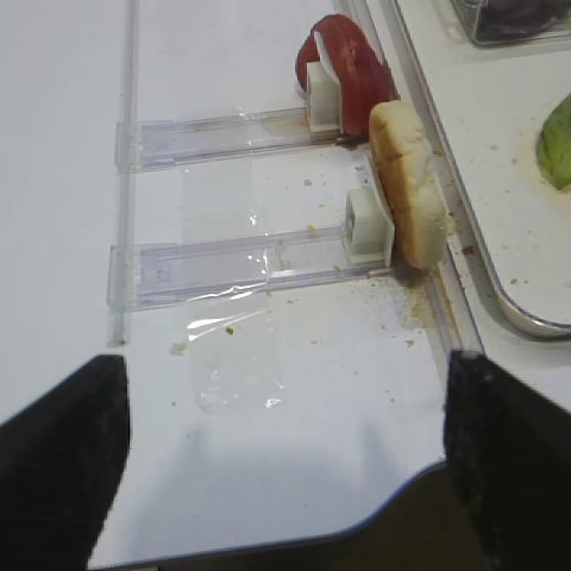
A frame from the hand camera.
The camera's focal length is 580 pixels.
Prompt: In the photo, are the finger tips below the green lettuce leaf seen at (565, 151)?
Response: yes

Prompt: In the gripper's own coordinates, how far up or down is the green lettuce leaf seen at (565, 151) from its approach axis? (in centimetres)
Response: up: 0.3cm

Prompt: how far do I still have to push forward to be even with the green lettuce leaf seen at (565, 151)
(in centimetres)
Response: 23.6cm

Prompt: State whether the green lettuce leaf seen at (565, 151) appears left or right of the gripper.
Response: right

